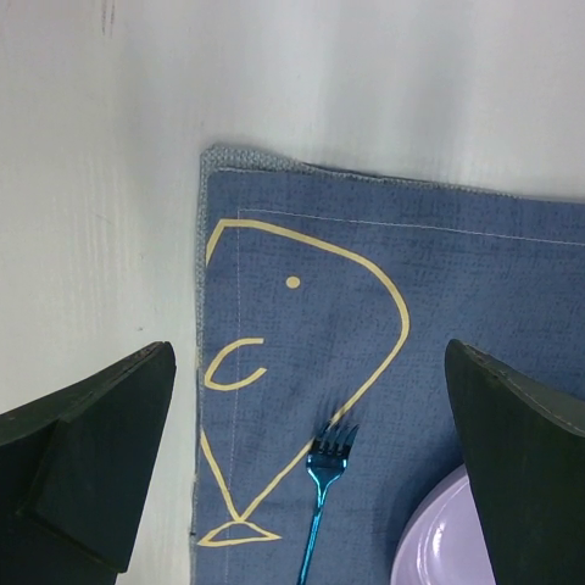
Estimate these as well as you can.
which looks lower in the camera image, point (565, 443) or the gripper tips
Point (565, 443).

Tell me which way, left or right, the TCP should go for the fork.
Right.

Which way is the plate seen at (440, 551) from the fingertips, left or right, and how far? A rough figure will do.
Right 86mm.

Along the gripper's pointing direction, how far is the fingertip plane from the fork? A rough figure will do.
26mm.

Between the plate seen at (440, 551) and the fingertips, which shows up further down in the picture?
The plate seen at (440, 551).

